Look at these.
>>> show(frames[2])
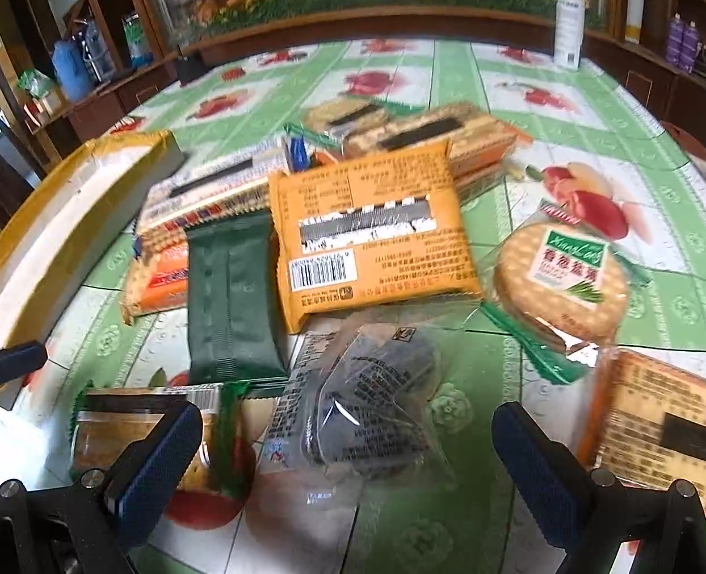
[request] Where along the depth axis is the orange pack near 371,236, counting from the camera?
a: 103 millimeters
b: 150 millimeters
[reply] b
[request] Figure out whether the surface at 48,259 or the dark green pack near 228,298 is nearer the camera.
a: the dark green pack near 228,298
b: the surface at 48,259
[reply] a
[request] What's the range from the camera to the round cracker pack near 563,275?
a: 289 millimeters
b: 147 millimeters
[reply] b
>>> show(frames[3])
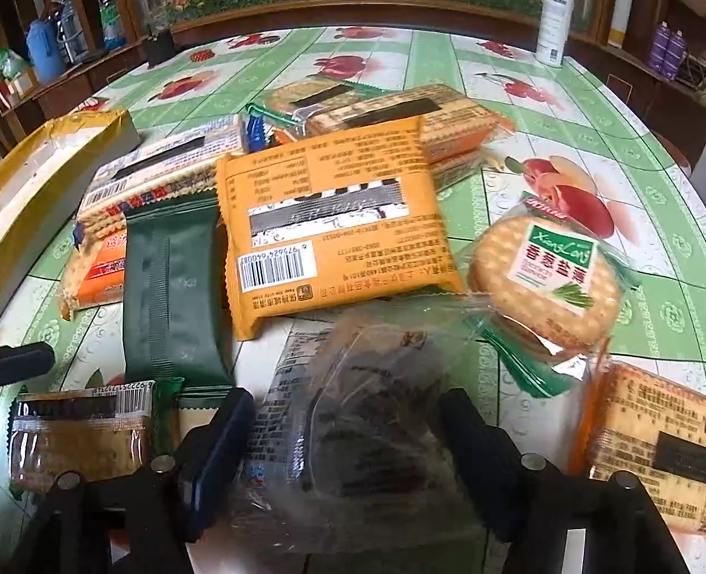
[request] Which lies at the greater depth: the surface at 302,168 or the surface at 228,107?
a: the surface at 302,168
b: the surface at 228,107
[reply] b
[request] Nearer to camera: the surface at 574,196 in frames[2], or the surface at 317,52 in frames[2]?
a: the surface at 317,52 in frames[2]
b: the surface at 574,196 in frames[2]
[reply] b
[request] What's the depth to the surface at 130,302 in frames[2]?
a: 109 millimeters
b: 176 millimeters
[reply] b
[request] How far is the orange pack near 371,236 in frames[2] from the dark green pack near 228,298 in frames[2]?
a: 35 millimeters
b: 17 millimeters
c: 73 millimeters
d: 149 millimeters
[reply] c
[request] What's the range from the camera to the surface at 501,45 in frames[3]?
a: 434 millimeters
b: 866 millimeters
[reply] a
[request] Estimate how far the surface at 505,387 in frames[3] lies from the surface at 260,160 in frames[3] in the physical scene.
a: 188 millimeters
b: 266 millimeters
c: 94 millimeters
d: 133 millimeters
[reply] d
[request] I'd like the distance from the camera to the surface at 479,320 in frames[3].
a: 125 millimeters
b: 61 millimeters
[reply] a
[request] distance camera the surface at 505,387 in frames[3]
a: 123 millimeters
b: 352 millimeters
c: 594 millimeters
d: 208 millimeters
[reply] a
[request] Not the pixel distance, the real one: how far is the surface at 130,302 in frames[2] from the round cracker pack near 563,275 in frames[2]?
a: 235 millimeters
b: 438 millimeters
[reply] a
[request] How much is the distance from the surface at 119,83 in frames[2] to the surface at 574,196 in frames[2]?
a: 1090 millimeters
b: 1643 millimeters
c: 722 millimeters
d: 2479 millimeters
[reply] b
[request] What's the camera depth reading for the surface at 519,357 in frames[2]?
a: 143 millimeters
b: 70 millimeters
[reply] a
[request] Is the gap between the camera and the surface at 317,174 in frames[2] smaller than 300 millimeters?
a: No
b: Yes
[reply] b
